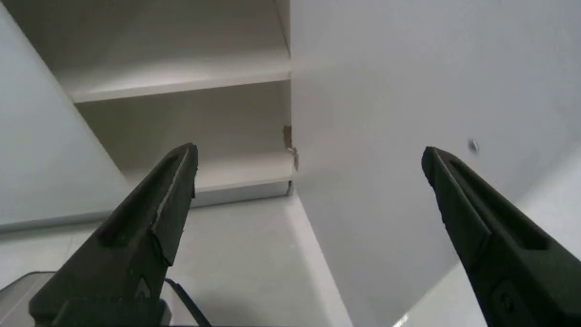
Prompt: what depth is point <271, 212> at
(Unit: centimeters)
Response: 80.3 cm

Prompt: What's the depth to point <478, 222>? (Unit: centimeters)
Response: 8.5 cm

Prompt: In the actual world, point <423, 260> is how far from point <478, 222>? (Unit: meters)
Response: 0.213 m

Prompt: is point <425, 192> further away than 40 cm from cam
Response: no

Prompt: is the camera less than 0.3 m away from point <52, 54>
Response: no

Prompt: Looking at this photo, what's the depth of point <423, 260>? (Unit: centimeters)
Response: 27.5 cm

